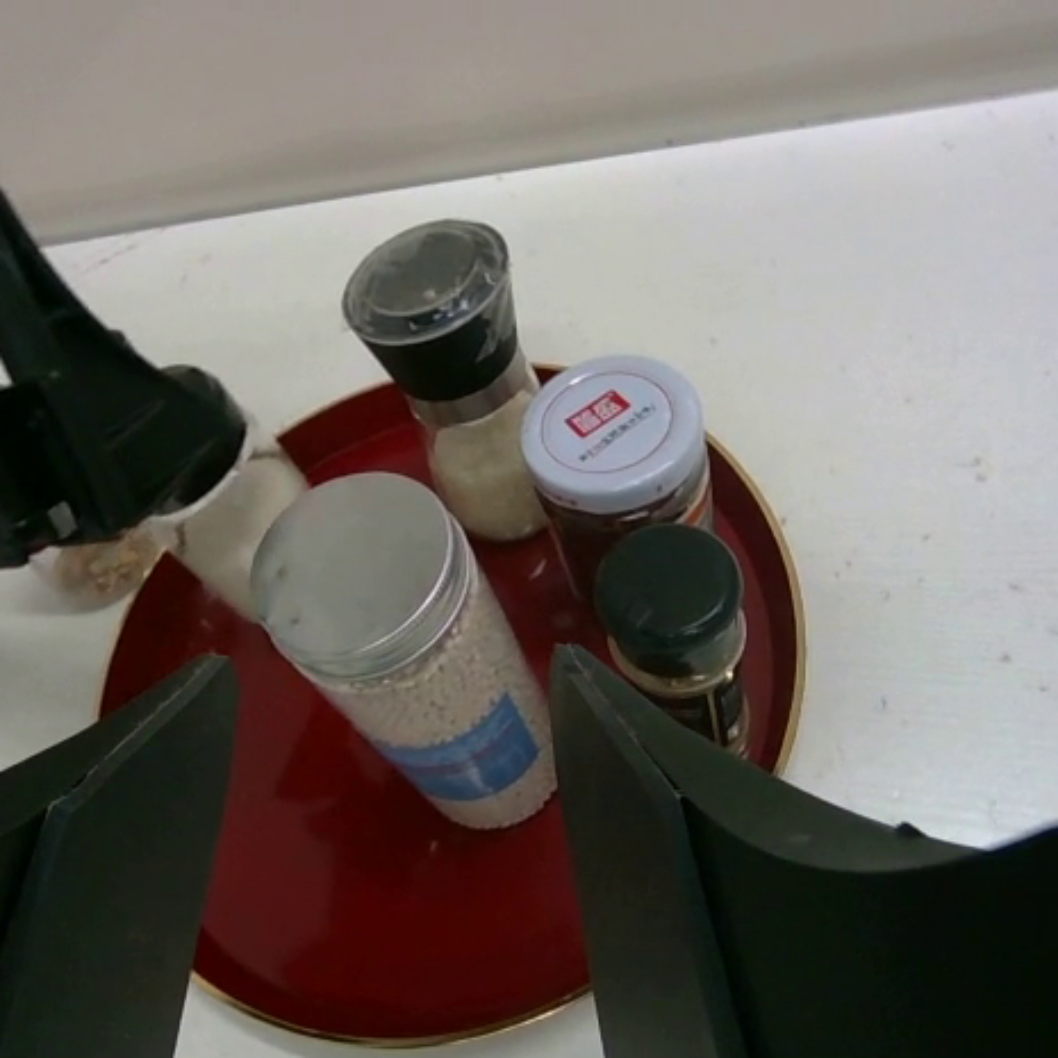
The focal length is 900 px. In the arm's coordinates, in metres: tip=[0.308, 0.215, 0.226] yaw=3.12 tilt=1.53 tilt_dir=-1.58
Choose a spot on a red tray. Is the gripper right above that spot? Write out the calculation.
Red tray: pixel (374, 922)
Where the gripper would land: (614, 955)
Gap right in the image ~ -0.086 m
Gap up in the image ~ 0.019 m
Image right, in the arm's axes = (cos(yaw), sin(yaw)) = (cos(3.12), sin(3.12)) = (-1.000, 0.022)
Image up, in the arm's axes = (-sin(yaw), cos(yaw)) = (-0.022, -1.000)
Move = gap right * image right + gap up * image up = -0.086 * (-1.000, 0.022) + 0.019 * (-0.022, -1.000) = (0.086, -0.021) m
Target = tip + move = (0.308, 0.215) + (0.086, -0.021) = (0.394, 0.194) m
Length of the move = sqrt(0.086**2 + (-0.021)**2) = 0.089 m
Lined up (within 0.02 m)? 0.089 >= 0.02, so no
